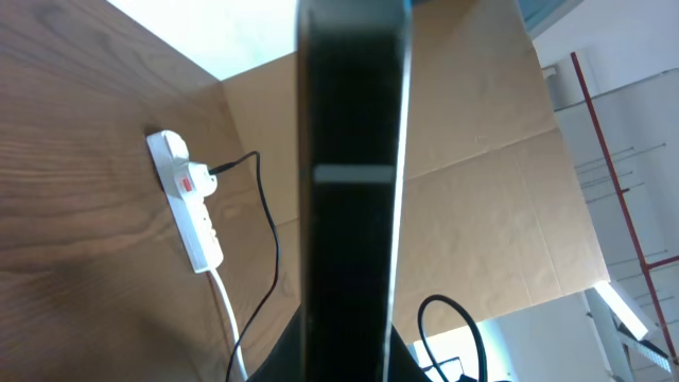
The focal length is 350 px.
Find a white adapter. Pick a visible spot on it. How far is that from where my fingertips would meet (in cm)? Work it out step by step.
Where the fingertips would meet: at (338, 313), depth ≈ 9.5 cm
White adapter: at (189, 184), depth ≈ 46.5 cm
Forward = object depth - fingertip depth = 46.5 - 9.5 = 37.0 cm
Right of the fingertips ≈ -20.6 cm
Down from the fingertips ≈ -4.4 cm
Total distance = √(forward² + right² + down²) = √(37.0² + (-20.6)² + (-4.4)²) = 42.6 cm
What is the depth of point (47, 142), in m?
0.31
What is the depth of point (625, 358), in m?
2.90
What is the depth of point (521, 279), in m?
0.88
